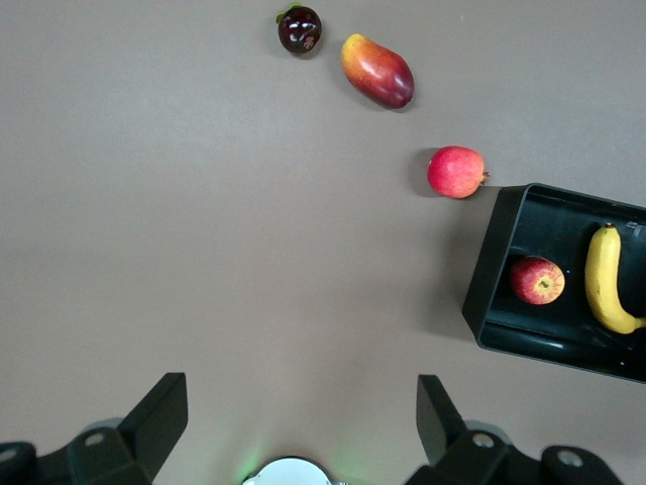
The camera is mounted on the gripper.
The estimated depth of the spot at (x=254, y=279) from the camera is 654mm.
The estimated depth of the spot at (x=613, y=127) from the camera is 591mm.
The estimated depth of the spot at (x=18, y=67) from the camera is 595mm.
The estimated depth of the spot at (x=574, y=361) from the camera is 608mm.
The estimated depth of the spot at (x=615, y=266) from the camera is 591mm.
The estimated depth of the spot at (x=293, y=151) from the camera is 610mm.
